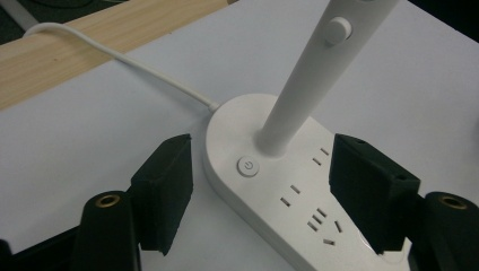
Operator: In which direction, rightward or leftward from the camera, would a sideways sweep of the knob located at <338, 29> bring it into contact with the round power button located at <249, 167>?
Robot: leftward
Operator: If pixels are streamed from the bottom row upward, does the round power button located at <249, 167> arrive after the knob located at <338, 29>?
Robot: no
Operator: In a nearest-first ordering of the knob located at <338, 29> and the round power button located at <249, 167> by distance from the camera, would placing the round power button located at <249, 167> second be correct or wrong?
Robot: correct
Operator: Does a band rising from the image's bottom edge touch the stem located at <305, 85> before it touches the knob located at <338, 29>?
Robot: yes
Operator: Reading across the image the way English is read, which one comes earlier, the round power button located at <249, 167> or the knob located at <338, 29>?
Robot: the round power button
